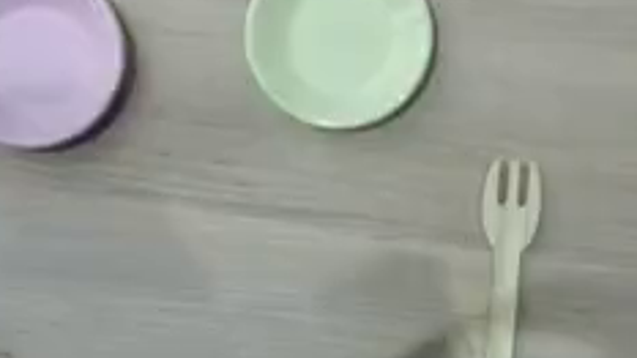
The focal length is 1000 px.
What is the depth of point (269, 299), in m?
0.435
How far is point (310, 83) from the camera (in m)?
0.429
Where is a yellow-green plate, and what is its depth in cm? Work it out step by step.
Position in the image: (343, 28)
Endpoints: (247, 34), (433, 34)
Size in pixels = 433 − 247 = 186 px
Physical size ≈ 7.9 cm
Distance from the camera = focal length × physical size / size in pixels = 1000 × 7.9 / 186 = 42.5 cm
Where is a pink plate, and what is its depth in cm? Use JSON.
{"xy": [34, 39], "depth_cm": 43.0}
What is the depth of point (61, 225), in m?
0.435
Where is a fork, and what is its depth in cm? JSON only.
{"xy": [512, 179], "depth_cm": 43.0}
